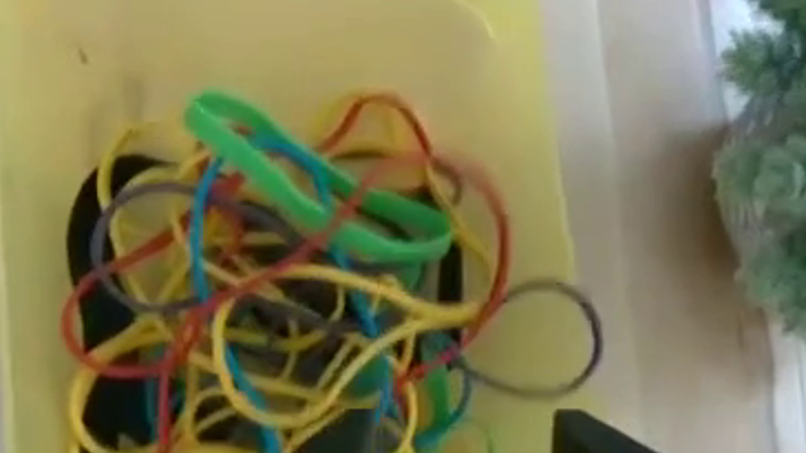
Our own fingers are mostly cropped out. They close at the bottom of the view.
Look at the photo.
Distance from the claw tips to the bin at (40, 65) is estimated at 13.7 centimeters.
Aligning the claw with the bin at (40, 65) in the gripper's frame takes 9.7 centimeters left and 5.4 centimeters up.
